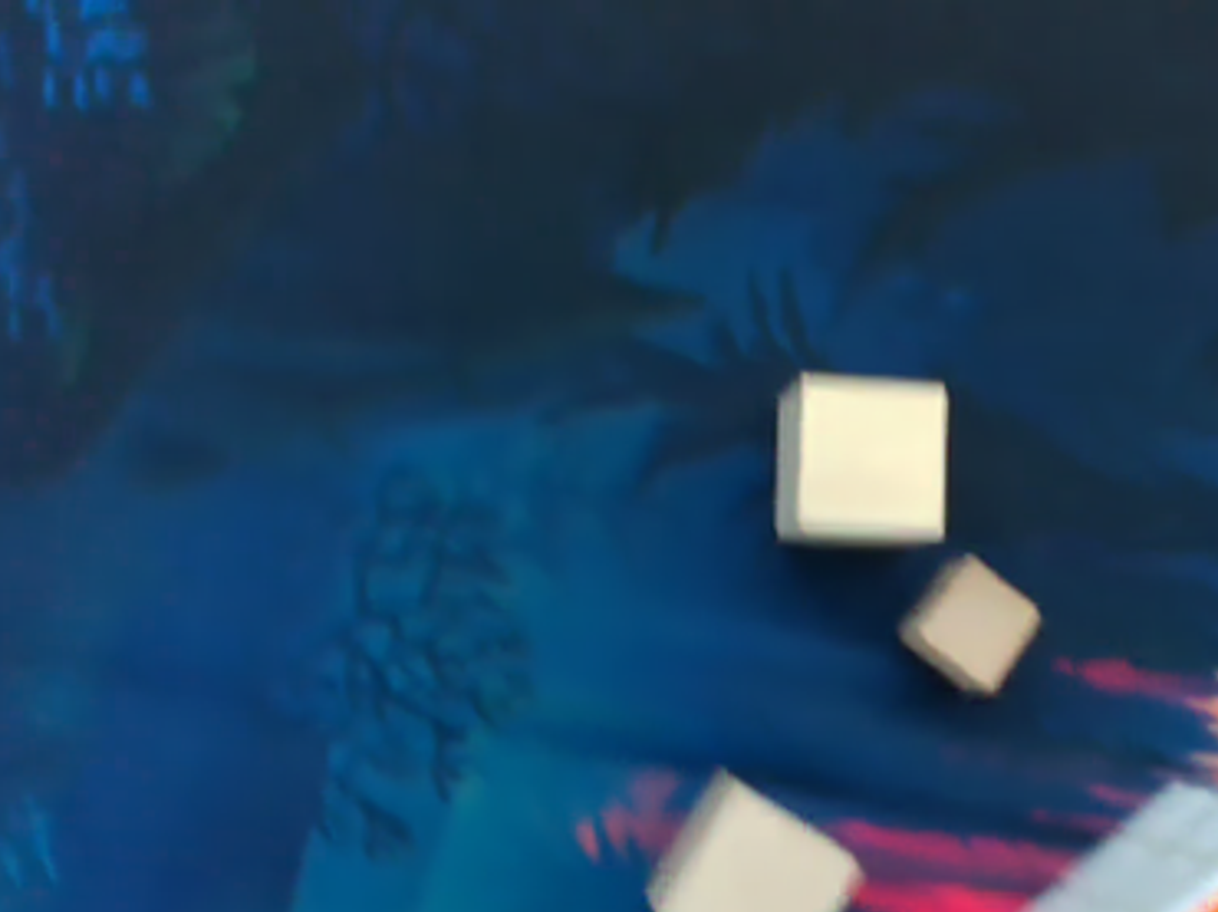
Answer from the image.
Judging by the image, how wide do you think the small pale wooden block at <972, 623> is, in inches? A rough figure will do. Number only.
1

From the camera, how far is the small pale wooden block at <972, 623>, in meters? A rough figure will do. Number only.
0.32

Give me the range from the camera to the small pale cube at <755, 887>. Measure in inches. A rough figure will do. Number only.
12

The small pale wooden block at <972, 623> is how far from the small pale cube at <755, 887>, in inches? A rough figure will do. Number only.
3

